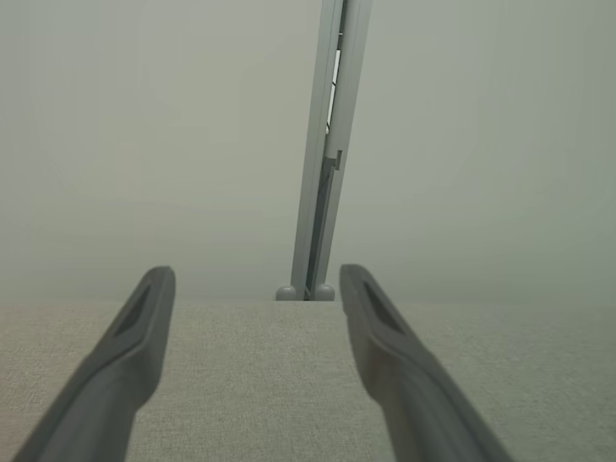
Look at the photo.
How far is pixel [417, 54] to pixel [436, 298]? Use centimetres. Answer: ~46.1 cm
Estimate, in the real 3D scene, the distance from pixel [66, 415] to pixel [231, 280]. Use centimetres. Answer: ~72.3 cm
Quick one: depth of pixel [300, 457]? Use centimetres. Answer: ~27.5 cm
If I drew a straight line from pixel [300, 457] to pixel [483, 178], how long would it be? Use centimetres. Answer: ~64.8 cm
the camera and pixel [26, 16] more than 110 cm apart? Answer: no
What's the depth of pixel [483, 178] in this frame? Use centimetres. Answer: ~78.3 cm
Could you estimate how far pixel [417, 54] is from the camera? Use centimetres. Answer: ~68.7 cm
